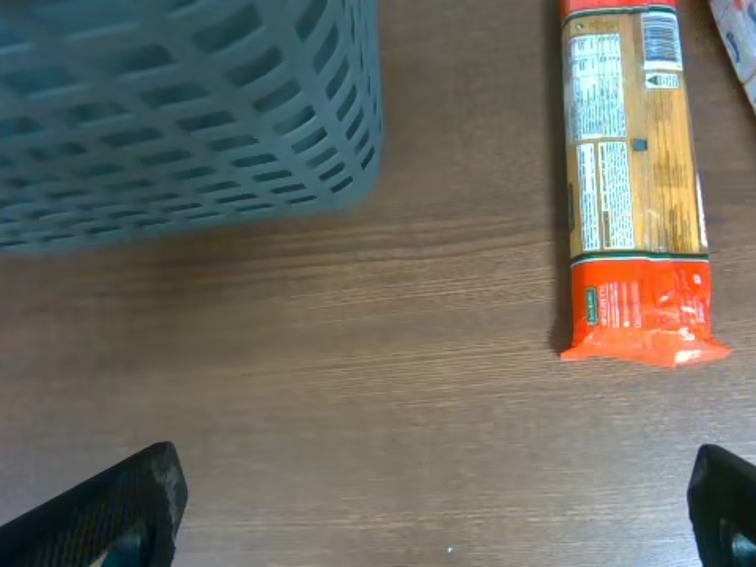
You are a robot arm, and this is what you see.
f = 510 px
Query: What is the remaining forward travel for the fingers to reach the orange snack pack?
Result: About 9.1 inches.
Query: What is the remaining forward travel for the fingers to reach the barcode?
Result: About 13.0 inches.
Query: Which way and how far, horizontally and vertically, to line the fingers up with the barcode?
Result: 6.1 inches right, 3.3 inches up.
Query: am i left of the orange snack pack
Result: Yes.
